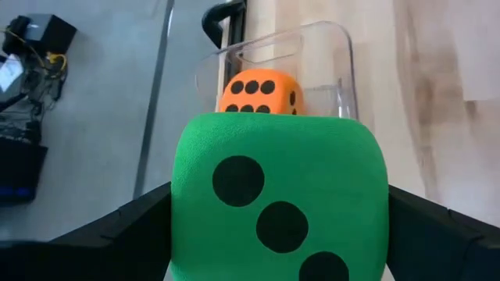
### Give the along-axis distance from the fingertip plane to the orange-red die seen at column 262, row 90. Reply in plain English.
Approx. 0.178 m.

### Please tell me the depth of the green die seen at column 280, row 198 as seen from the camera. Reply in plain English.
0.082 m.

